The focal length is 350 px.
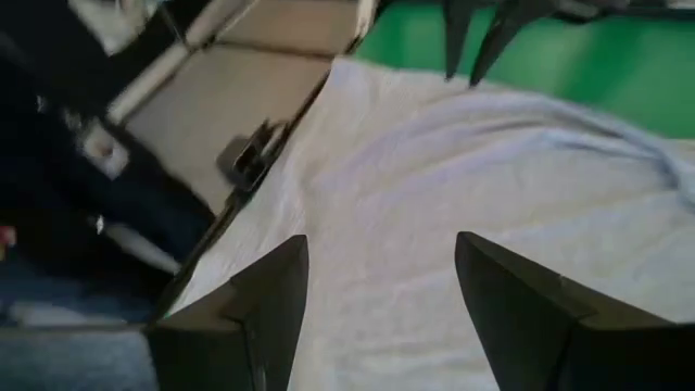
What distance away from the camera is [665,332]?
1.72 inches

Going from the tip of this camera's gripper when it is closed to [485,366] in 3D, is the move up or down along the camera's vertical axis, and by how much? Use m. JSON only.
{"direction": "down", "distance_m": 0.113}

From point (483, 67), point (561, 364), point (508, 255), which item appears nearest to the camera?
point (561, 364)

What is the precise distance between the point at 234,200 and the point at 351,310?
20.3 cm

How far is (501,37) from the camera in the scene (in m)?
0.263

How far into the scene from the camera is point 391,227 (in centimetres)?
36.9

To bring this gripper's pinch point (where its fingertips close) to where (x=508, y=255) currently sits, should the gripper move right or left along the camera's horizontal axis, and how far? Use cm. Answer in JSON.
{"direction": "right", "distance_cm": 3.0}

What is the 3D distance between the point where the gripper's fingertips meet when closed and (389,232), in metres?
0.260

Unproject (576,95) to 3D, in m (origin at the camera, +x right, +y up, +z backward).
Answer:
(0.281, 0.125, -0.427)

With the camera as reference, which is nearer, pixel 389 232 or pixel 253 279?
pixel 253 279

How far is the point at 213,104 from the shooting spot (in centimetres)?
201.2

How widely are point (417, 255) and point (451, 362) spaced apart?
99mm

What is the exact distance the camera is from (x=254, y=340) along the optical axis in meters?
0.062

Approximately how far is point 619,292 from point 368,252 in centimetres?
21.3

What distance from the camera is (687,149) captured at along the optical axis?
348 millimetres

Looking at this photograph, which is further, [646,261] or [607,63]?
[607,63]

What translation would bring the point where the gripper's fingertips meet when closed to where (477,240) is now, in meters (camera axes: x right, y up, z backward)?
(0.026, 0.006, 0.011)

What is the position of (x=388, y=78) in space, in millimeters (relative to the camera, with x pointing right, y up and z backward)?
(61, 174, -518)

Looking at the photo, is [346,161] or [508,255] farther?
[346,161]

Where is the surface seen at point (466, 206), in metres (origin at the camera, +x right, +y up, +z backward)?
(0.123, -0.010, -0.363)

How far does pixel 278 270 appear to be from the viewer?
0.256 feet

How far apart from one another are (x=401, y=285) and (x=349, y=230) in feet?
0.275

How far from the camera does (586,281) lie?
29.2 centimetres

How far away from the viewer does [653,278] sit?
0.925ft

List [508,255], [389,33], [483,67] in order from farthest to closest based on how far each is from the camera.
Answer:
[389,33] → [483,67] → [508,255]

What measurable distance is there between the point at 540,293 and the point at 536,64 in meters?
0.507

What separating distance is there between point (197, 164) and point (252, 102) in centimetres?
47.2
